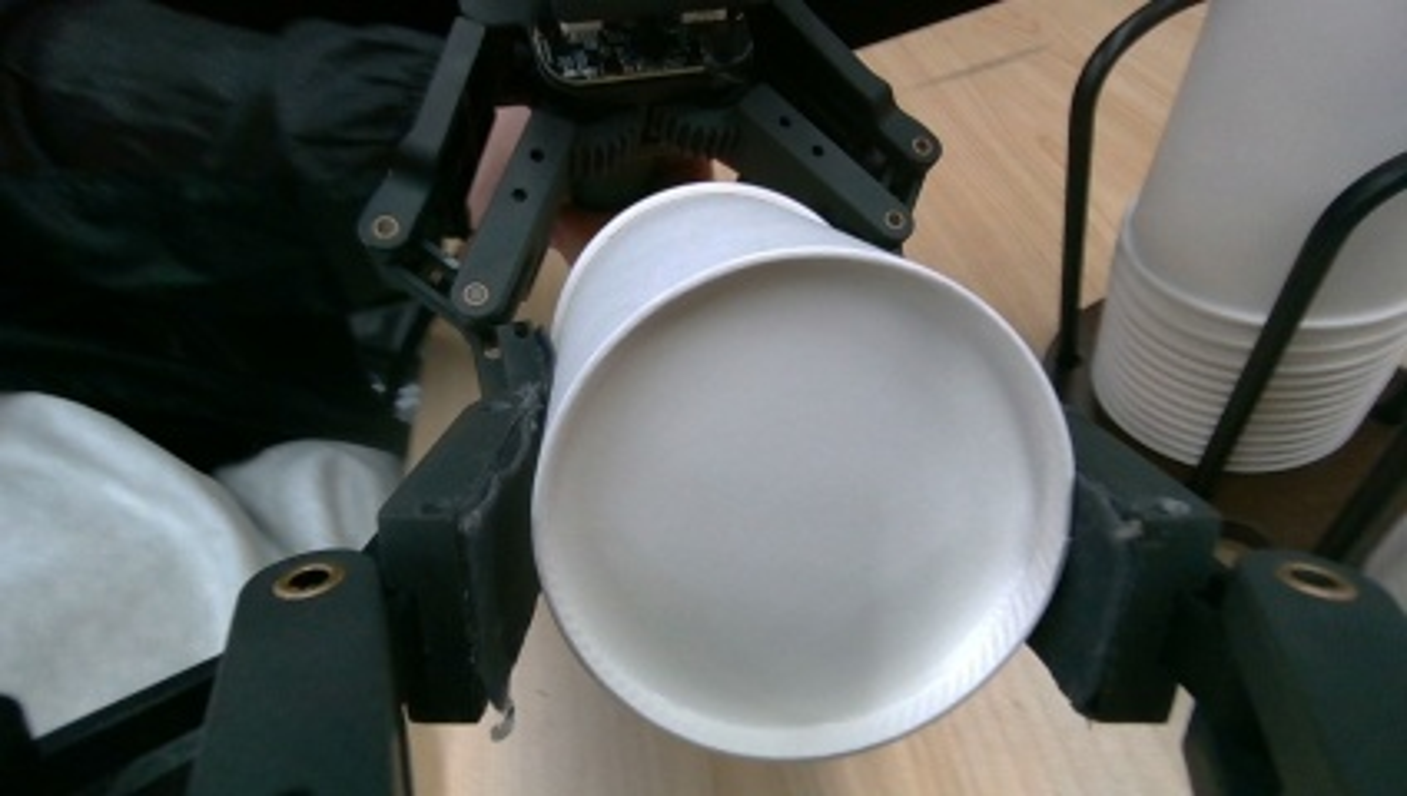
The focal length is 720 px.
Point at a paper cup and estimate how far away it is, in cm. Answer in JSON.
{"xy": [808, 469], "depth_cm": 7.5}
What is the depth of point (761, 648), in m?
0.08
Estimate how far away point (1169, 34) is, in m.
0.41
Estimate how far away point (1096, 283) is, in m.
0.30
